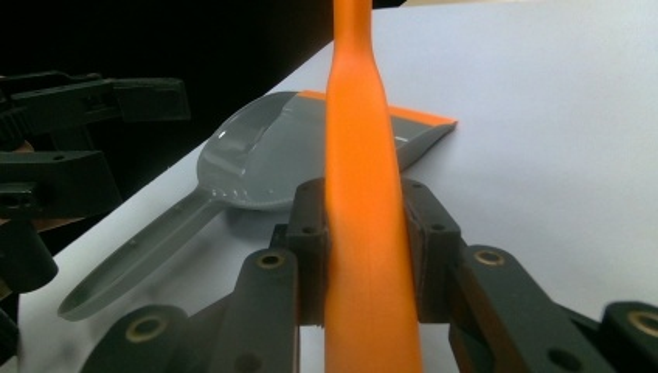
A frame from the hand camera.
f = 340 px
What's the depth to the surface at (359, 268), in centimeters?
7.6 centimeters.

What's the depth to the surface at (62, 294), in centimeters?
26.8 centimeters.

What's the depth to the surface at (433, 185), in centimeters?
20.2 centimeters.

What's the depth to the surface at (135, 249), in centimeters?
20.5 centimeters.

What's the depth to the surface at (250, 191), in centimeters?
25.7 centimeters.

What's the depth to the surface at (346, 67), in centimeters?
9.7 centimeters.

